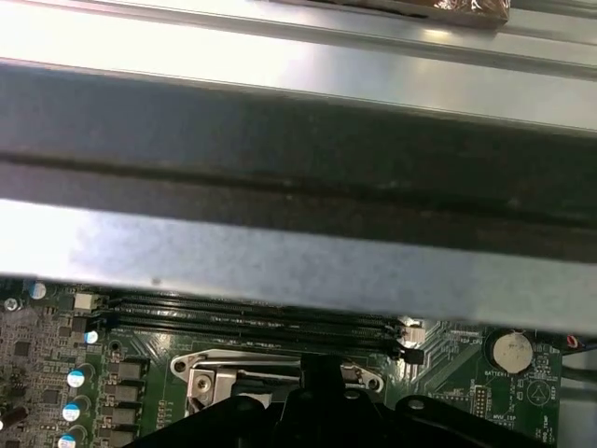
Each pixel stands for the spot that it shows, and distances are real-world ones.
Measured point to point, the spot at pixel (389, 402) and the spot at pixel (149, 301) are 5 in apart.
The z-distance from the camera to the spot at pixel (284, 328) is 7 in.
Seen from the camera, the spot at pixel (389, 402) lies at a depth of 7 in.
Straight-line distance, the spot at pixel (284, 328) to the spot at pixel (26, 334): 5 in.
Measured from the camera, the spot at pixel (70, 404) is 6 in away.
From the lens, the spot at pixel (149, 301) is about 7 in away.
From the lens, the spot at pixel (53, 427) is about 7 in away.
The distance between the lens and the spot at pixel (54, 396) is 7 in.
